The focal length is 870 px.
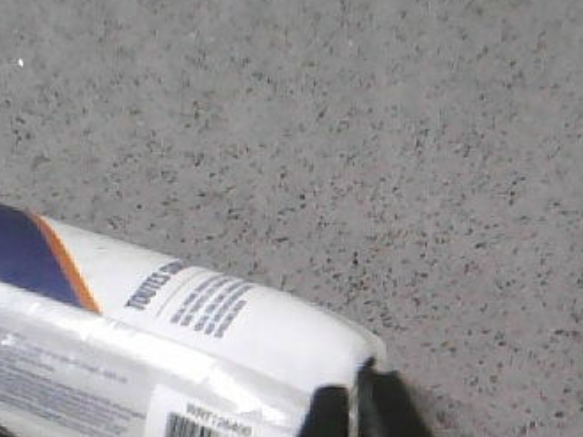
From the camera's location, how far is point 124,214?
39.3 centimetres

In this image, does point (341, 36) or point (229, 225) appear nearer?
point (229, 225)

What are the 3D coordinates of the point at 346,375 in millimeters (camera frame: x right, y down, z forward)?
(16, 45, 251)

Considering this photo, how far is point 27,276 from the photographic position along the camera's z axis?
28.7 cm

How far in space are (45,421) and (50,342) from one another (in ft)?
0.094

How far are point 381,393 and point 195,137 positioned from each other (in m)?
0.324

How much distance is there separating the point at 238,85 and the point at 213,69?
0.064ft

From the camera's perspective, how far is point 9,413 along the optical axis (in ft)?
0.961

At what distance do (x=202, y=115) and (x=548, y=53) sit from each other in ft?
0.576

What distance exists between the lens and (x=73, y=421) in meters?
0.280

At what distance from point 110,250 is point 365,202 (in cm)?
12.8

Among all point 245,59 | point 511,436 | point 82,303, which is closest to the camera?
point 82,303

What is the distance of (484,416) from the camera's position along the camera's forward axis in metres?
0.311

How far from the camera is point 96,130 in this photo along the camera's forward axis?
0.431 m

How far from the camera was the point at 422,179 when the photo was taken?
38.8 cm

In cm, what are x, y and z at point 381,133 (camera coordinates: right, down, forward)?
(4.3, -4.0, 40.9)

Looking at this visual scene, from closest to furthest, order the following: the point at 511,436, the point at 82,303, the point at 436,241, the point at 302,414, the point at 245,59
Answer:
the point at 302,414
the point at 82,303
the point at 511,436
the point at 436,241
the point at 245,59

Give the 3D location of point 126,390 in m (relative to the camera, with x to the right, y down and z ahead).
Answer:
(-0.049, 0.052, 0.267)

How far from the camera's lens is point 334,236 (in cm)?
37.2

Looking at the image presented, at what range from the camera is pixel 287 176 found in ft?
1.304

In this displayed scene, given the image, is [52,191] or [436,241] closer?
[436,241]

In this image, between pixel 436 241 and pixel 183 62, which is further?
pixel 183 62

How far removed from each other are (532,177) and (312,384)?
17.8cm
